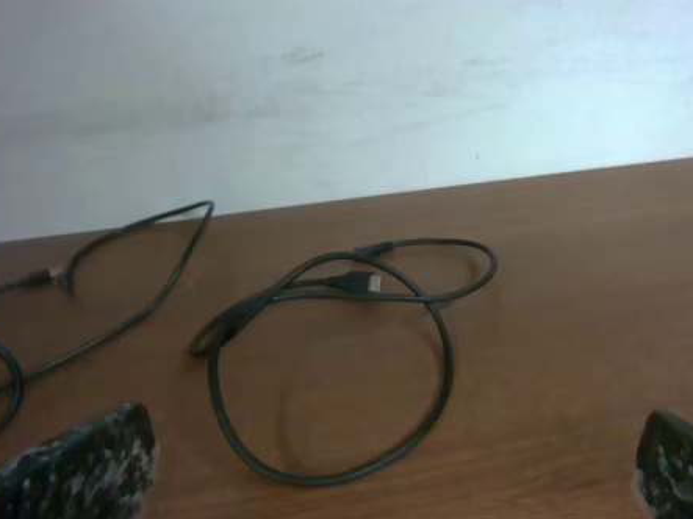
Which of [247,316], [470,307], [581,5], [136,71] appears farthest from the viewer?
[136,71]

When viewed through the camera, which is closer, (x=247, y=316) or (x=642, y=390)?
(x=642, y=390)

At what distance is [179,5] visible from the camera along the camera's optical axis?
1.742 ft

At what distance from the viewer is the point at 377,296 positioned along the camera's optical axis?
432 mm

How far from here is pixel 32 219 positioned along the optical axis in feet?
2.135

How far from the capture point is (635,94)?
21.94 inches

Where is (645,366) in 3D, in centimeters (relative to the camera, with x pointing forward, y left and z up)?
(31.8, -20.0, -7.2)

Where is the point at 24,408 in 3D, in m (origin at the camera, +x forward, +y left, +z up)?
(0.388, 0.227, -0.106)

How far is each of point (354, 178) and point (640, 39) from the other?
1.187 ft

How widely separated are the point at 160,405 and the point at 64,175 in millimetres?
378

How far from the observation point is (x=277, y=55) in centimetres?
55.1

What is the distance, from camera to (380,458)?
293 mm

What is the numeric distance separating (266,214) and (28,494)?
56.2 centimetres

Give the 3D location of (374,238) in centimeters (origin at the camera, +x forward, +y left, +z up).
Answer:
(53.1, -3.1, 2.2)

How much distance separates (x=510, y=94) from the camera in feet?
1.844

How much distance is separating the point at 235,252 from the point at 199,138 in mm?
148

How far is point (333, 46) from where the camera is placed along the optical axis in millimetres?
544

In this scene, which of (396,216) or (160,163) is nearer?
(396,216)

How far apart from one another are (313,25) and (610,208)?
0.369m

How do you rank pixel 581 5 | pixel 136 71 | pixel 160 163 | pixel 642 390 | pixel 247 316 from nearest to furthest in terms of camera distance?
pixel 642 390, pixel 247 316, pixel 581 5, pixel 136 71, pixel 160 163

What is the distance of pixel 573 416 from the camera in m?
0.296

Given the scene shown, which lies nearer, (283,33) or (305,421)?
(305,421)

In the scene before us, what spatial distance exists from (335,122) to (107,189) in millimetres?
281
